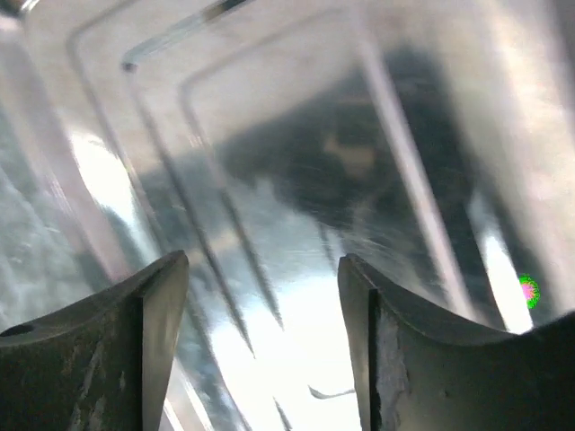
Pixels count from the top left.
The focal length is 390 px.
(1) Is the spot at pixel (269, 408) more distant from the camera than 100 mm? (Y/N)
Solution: Y.
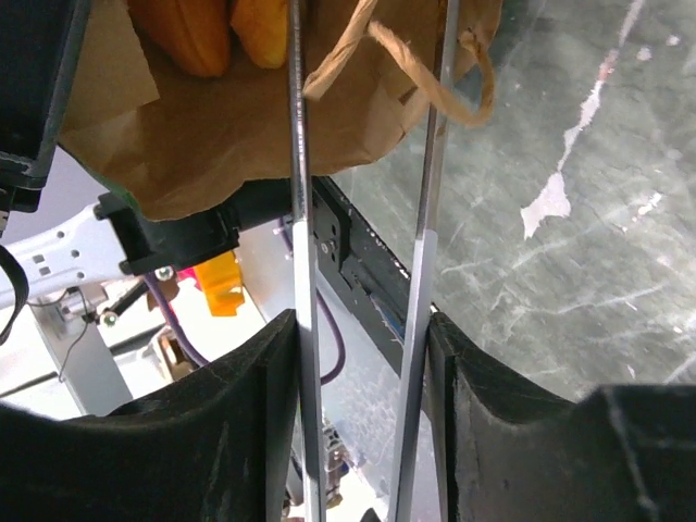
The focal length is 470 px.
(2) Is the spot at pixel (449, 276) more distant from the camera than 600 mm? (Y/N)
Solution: N.
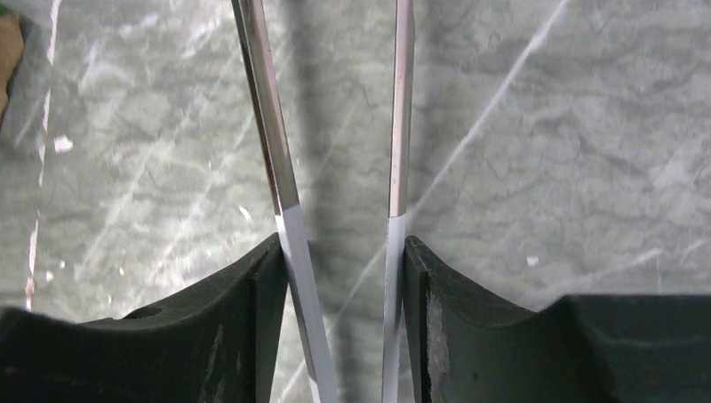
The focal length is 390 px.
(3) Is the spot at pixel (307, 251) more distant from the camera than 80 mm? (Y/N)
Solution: Y.
